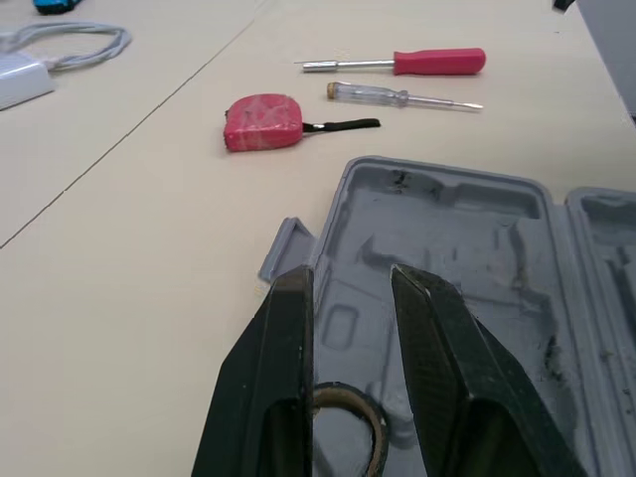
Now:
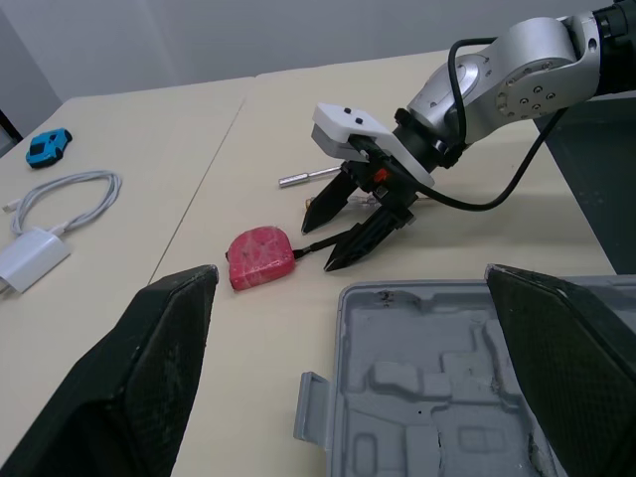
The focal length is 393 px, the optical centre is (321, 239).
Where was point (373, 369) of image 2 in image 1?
[370, 240]
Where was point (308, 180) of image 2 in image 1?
[336, 70]
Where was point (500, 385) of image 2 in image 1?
[523, 283]
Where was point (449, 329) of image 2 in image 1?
[470, 223]
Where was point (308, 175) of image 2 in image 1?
[337, 64]
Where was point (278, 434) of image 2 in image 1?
[240, 289]
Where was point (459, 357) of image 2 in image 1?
[476, 252]
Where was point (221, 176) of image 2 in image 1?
[240, 53]
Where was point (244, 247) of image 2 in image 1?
[249, 107]
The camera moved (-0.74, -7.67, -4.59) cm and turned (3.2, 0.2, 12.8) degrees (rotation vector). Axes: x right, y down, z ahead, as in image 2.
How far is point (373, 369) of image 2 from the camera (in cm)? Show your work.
Same point in image 1: (370, 240)
Lens distortion: small
With the camera's turn undone = (370, 240) rotated by (-3.2, -0.2, -12.8) degrees = (370, 251)
Shift in y = 251 − 369 = -118 px
Pixels from centre = 251 − 239 = 12 px
Depth = (focal length × move down − pixels from centre × move ahead) / shift = (393 × (-7.67) − 12 × (-4.59)) / (-118) = (-3014.31 − (-55.08)) / (-118) = -2959.23 / (-118) = 25.1 cm
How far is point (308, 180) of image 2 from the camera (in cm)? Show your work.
Same point in image 1: (336, 70)
Lens distortion: small
With the camera's turn undone = (336, 70) rotated by (-3.2, -0.2, -12.8) degrees = (300, 96)
Shift in y = 96 − 180 = -84 px
Pixels from centre = 96 − 239 = -143 px
Depth = (focal length × move down − pixels from centre × move ahead) / shift = (393 × (-7.67) − (-143) × (-4.59)) / (-84) = (-3014.31 − 656.37) / (-84) = -3670.68 / (-84) = 43.7 cm
